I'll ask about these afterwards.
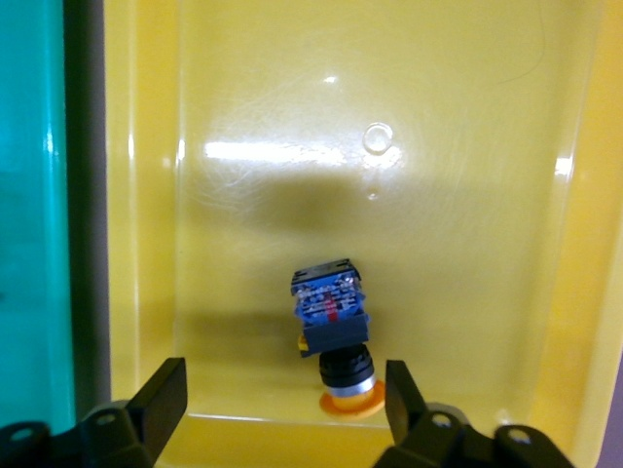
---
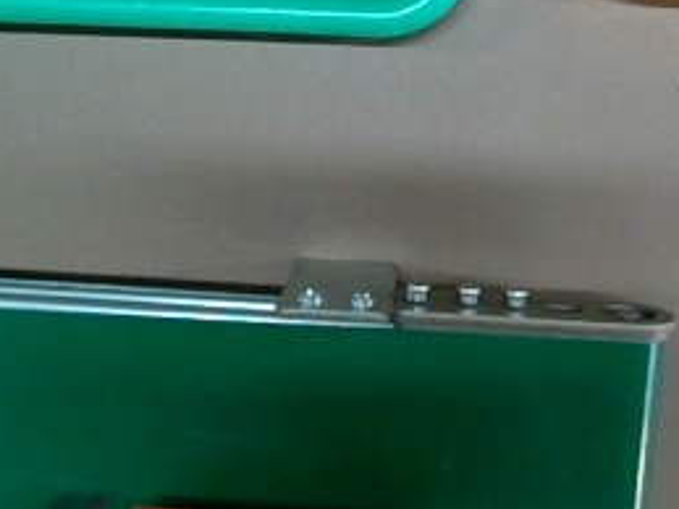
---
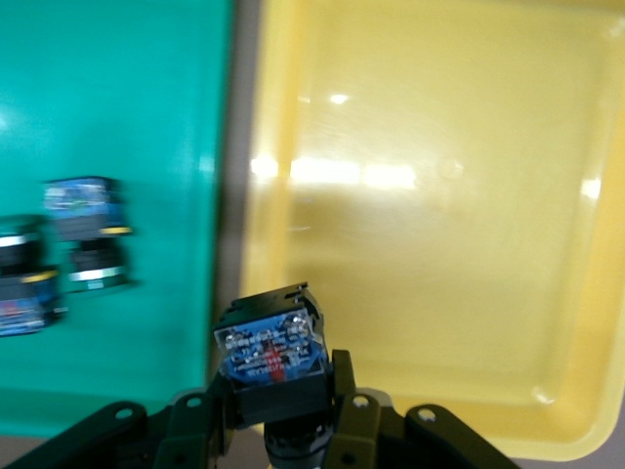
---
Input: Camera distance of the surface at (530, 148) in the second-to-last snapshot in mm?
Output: 344 mm
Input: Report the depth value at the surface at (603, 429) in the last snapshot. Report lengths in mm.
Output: 263 mm
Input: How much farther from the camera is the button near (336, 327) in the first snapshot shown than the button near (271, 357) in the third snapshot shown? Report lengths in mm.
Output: 66 mm
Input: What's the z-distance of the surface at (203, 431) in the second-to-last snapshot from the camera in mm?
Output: 303 mm
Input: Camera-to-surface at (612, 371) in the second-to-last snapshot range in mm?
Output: 288 mm
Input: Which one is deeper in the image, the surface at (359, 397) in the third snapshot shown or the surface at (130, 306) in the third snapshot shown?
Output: the surface at (130, 306) in the third snapshot shown
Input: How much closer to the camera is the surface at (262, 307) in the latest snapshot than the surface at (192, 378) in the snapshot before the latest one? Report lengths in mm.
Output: 161 mm
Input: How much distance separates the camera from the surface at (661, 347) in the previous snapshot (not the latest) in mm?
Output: 289 mm
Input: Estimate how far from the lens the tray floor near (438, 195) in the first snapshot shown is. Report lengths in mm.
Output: 209 mm
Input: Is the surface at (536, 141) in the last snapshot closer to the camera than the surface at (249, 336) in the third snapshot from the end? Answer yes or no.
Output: no
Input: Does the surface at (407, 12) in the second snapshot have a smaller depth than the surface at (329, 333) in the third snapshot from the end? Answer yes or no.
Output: no
